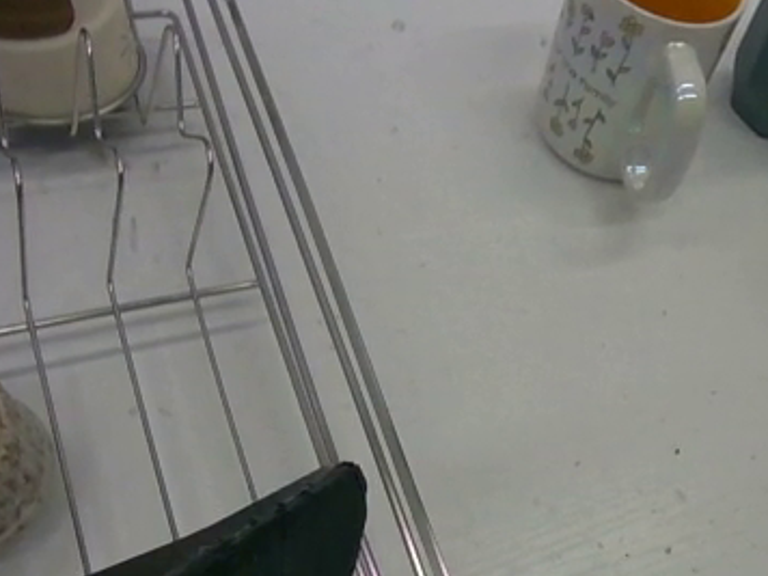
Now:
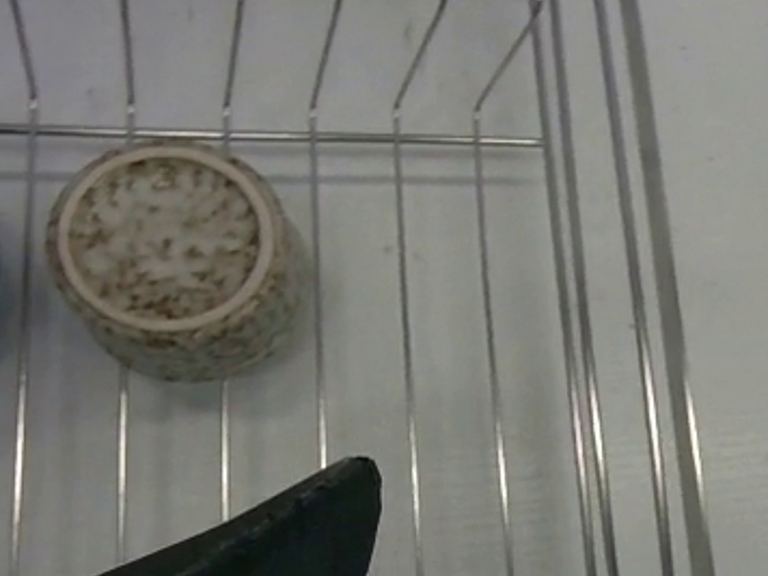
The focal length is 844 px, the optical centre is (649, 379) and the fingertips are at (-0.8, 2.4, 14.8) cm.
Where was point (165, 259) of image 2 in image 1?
out of view
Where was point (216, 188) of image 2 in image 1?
out of view
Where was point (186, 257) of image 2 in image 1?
out of view
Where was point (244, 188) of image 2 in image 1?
out of view
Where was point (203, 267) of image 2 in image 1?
out of view
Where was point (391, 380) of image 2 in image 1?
[155, 526]
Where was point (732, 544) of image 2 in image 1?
out of view
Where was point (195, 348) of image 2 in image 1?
out of view
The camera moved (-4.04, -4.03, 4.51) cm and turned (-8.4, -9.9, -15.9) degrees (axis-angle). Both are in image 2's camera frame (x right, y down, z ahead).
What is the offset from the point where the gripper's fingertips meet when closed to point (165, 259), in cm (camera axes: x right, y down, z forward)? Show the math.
Match in image 1: out of view, so can't triangulate
Estimated depth ≈ 24.6 cm
Right of the camera ≈ -14.3 cm
Down from the camera ≈ -3.5 cm
From the fingertips = (right, down, depth) - fingertips = (-14.3, -3.5, 24.6) - (-0.8, 2.4, 14.8) = (-13.5, -5.9, 9.8) cm
Between the fingers? no
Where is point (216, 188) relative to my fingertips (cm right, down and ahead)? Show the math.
Match in image 1: out of view, so can't triangulate
Estimated depth ≈ 25.3 cm
Right of the camera = (x - centre x) * depth / focal length = (216 - 649) * 25.3 / 844 = -13.0 cm
Down from the camera = (y - centre y) * depth / focal length = (188 - 379) * 25.3 / 844 = -5.7 cm
From the fingertips = (right, down, depth) - fingertips = (-13.0, -5.7, 25.3) - (-0.8, 2.4, 14.8) = (-12.2, -8.1, 10.5) cm
Between the fingers? no
